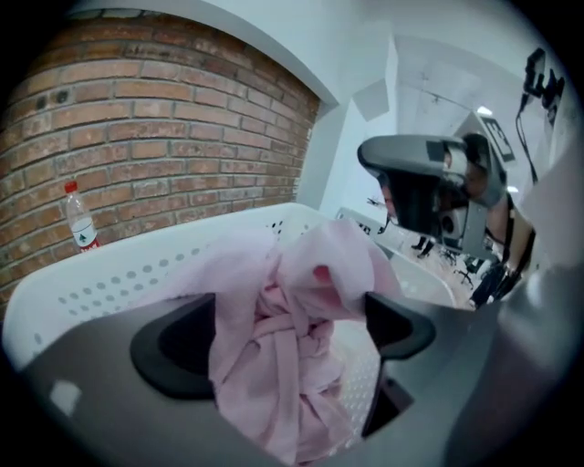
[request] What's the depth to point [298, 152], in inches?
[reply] It's about 29.8 inches away.
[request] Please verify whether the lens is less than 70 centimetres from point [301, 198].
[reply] No.
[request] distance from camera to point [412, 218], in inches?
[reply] It's about 4.7 inches away.
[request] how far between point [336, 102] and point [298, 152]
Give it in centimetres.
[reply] The distance is about 36.6 centimetres.
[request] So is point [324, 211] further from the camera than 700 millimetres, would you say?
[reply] Yes.
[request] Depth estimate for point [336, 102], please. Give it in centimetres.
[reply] About 59.0 centimetres.
